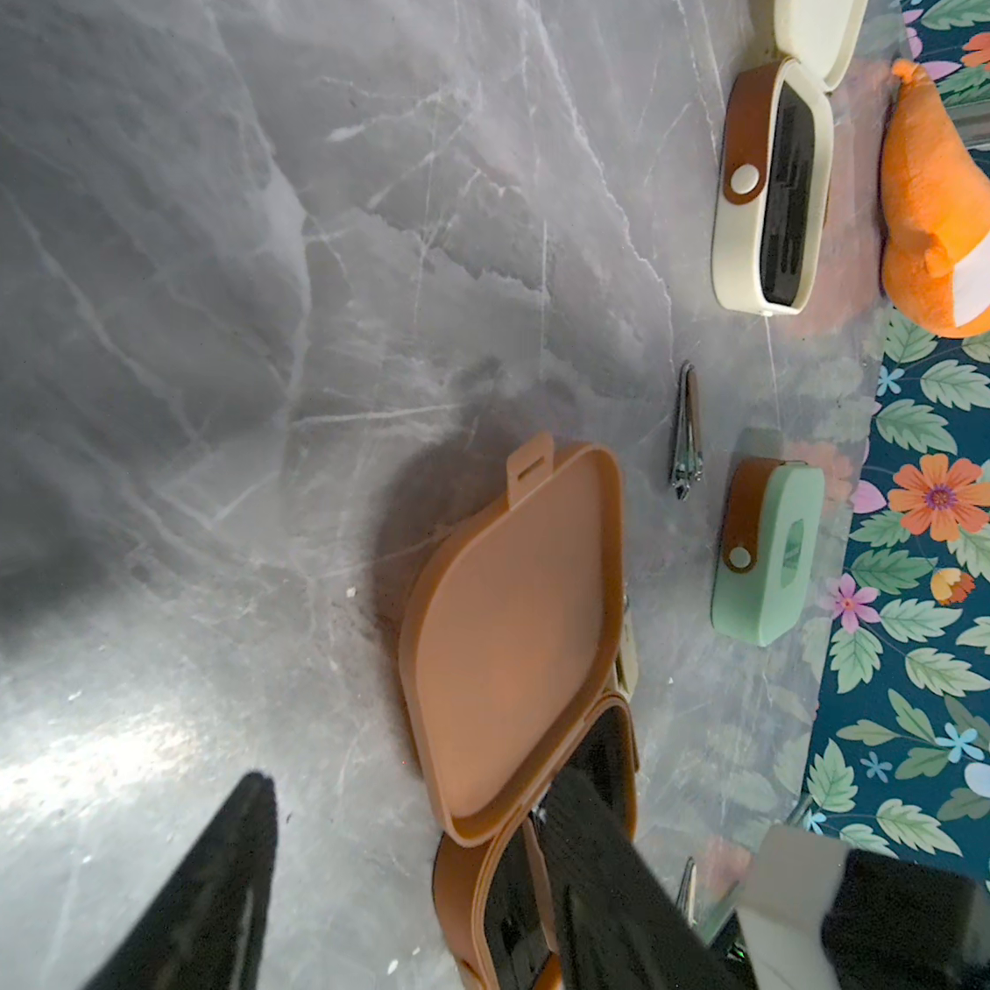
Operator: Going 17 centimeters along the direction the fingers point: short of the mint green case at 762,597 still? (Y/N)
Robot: Y
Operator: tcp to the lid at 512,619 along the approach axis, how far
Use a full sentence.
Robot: To be level with the lid at 512,619, the gripper must still advance 8.5 centimeters.
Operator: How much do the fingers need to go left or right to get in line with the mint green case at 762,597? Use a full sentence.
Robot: The horizontal offset in the image from the tool tip to the mint green case at 762,597 is 20.1 centimeters right.
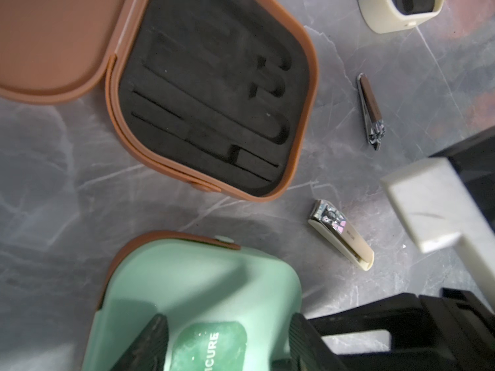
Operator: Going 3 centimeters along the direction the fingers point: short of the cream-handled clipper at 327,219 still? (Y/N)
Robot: Y
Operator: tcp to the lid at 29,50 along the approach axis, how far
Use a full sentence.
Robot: To be level with the lid at 29,50, the gripper must still advance 2.5 centimeters.
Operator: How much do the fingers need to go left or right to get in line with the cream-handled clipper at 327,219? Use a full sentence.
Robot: The horizontal offset in the image from the tool tip to the cream-handled clipper at 327,219 is 6.4 centimeters right.
